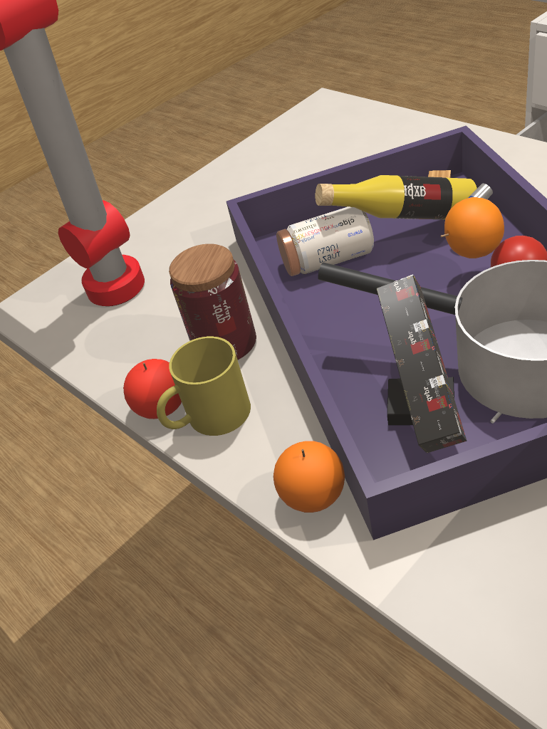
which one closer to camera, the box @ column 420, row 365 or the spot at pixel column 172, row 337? The box @ column 420, row 365
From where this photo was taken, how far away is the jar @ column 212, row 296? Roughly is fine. 94 centimeters
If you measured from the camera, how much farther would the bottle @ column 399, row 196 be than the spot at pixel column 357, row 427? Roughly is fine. 16 centimeters
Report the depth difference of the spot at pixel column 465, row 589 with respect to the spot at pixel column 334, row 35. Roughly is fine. -299 centimeters
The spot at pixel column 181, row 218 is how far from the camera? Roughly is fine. 131 centimeters
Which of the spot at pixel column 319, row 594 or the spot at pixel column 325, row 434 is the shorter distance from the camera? The spot at pixel column 325, row 434
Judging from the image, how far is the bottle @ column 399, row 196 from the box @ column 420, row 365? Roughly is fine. 34 centimeters
